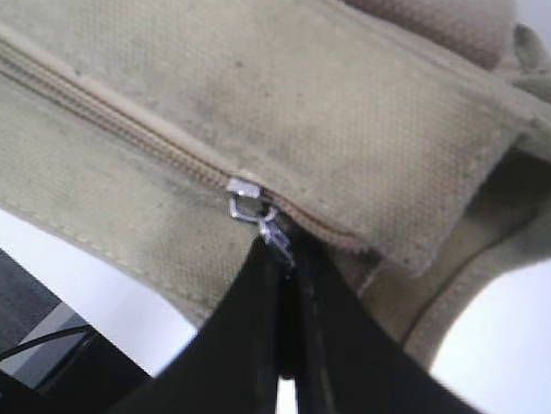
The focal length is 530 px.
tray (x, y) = tray not visible
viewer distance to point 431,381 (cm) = 6.8
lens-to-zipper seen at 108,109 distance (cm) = 11.7
